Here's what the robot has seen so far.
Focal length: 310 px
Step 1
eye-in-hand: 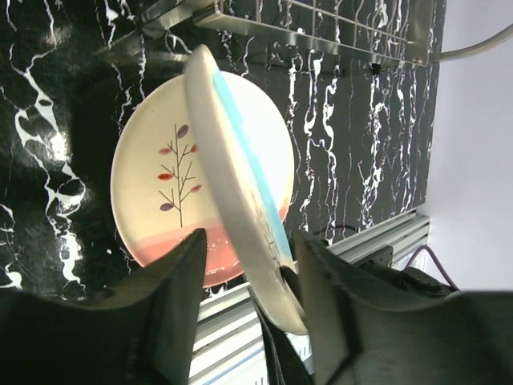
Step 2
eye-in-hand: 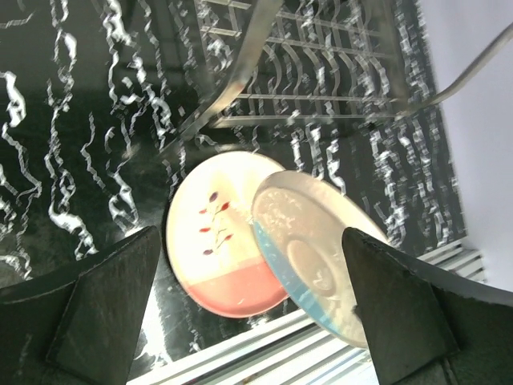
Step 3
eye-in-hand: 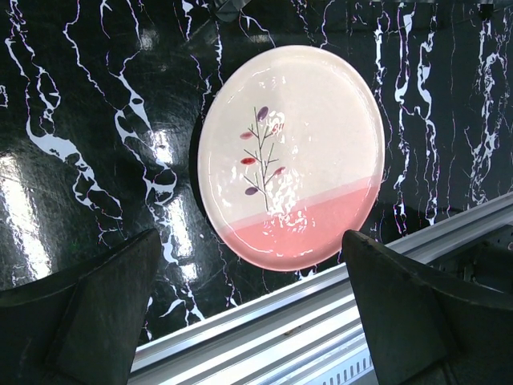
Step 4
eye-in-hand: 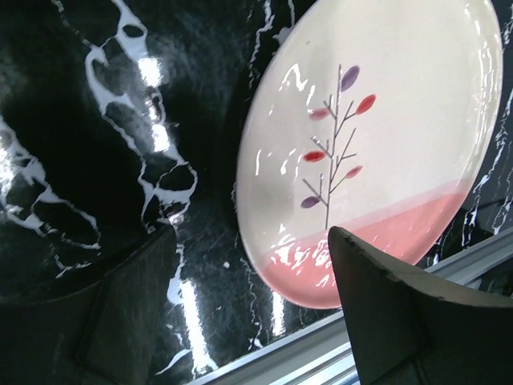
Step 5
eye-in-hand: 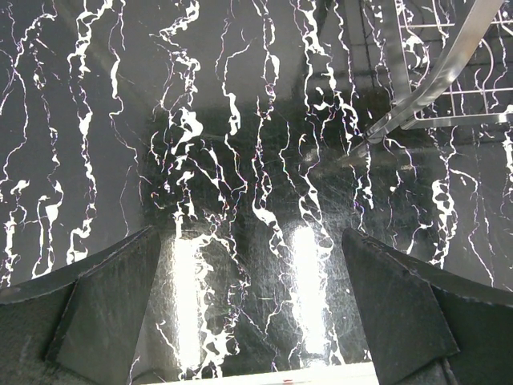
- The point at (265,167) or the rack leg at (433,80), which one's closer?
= rack leg at (433,80)
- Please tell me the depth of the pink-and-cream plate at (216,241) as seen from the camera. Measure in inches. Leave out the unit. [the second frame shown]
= 15.2
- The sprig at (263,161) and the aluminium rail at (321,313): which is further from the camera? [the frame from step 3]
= aluminium rail
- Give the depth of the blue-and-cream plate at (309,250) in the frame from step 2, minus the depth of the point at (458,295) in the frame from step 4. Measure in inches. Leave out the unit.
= 8.6
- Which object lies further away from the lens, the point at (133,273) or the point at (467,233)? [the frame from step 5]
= point at (467,233)
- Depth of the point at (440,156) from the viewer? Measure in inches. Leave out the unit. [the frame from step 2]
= 27.8
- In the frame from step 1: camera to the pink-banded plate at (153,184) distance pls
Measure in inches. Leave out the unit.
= 10.4
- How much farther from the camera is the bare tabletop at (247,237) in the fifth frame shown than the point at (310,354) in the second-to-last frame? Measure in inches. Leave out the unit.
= 4.2
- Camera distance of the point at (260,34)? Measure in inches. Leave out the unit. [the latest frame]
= 15.5
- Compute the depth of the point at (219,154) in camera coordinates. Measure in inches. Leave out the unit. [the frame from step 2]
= 16.2
